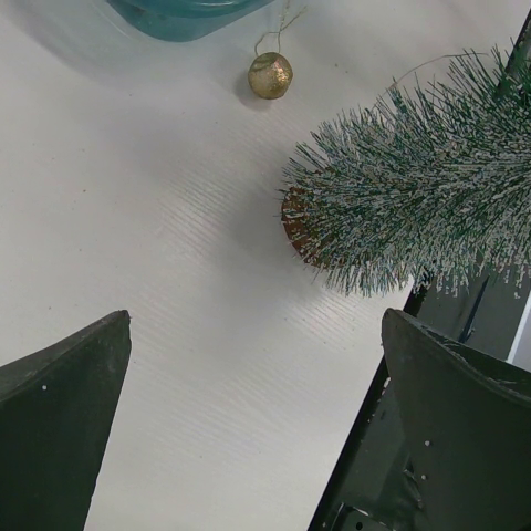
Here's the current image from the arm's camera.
How do I get the small glittery gold ball at column 270, row 76 to the location of the tree at column 476, row 172? Answer in camera directions: left/right, up/down, forward/back. Measure in centimetres. -> 9.2 right; 11.3 down; 15.3 back
In terms of width, is the small glittery gold ball smaller than 6 cm? -> yes
